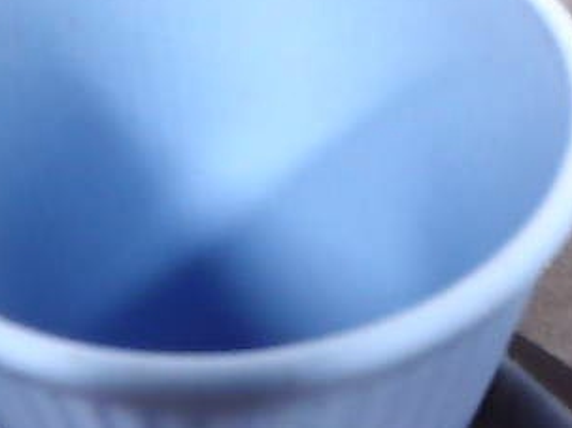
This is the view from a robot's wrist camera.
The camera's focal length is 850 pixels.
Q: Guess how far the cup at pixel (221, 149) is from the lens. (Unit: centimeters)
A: I'd estimate 13.1 cm.
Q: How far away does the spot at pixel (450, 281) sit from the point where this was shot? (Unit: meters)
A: That's 0.112 m.
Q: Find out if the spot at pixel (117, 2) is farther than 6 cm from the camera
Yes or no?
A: Yes
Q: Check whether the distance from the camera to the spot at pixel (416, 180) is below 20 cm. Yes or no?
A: Yes
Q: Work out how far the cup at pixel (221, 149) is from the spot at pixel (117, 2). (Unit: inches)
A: Roughly 1.2 in in a straight line.
